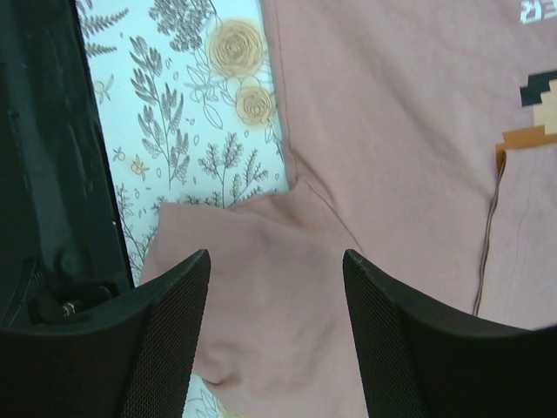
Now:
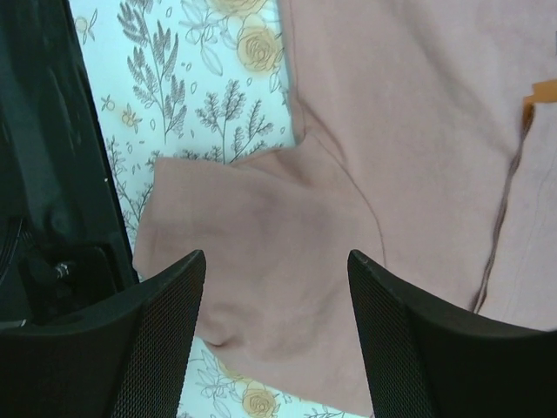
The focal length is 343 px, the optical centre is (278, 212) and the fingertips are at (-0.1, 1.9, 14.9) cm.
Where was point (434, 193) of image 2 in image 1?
[420, 232]
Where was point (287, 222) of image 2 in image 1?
[283, 261]
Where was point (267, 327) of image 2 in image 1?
[264, 365]
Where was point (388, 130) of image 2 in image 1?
[373, 175]
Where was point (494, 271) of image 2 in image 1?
[482, 307]
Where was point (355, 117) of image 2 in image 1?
[342, 165]
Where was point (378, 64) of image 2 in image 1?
[361, 117]
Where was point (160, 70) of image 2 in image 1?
[167, 124]
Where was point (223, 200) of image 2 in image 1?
[222, 241]
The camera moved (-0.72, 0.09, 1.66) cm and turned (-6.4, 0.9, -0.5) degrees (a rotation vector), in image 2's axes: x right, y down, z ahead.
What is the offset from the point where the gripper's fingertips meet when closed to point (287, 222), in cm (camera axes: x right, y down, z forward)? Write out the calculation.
Match in image 1: (283, 261)
Lens distortion: small
Corrected for the turn = (283, 261) rotated by (6.4, -0.9, 0.5) degrees = (277, 222)
Parallax in x = 277 - 287 = -10 px
Pixels from centre = 277 - 278 = -1 px
Depth = (focal length · move right - pixels from centre · move ahead) / parallax = (343 · (-0.72) - (-1) · 1.66) / (-10) = (-246.96 - (-1.66)) / (-10) = -245.3 / (-10) = 24.5 cm
Right of the camera = (x - centre x) · depth / focal length = (287 - 278) · 24.5 / 343 = 0.6 cm
Down from the camera = (y - centre y) · depth / focal length = (222 - 212) · 24.5 / 343 = 0.7 cm
From the fingertips = (right, down, depth) - fingertips = (0.6, 0.7, 24.5) - (-0.1, 1.9, 14.9) = (0.7, -1.2, 9.6) cm
Between the fingers? no
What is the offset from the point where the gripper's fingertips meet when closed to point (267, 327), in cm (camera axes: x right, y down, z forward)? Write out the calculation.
Match in image 1: (264, 365)
Lens distortion: small
Corrected for the turn = (264, 365) rotated by (6.4, -0.9, 0.5) degrees = (258, 321)
Parallax in x = 258 - 267 = -9 px, too small to triangulate
Estimated depth ≈ 25.3 cm
Right of the camera = (x - centre x) · depth / focal length = (267 - 278) · 25.3 / 343 = -0.8 cm
Down from the camera = (y - centre y) · depth / focal length = (327 - 212) · 25.3 / 343 = 8.5 cm
From the fingertips = (right, down, depth) - fingertips = (-0.8, 8.5, 25.3) - (-0.1, 1.9, 14.9) = (-0.7, 6.6, 10.4) cm
Between the fingers? no
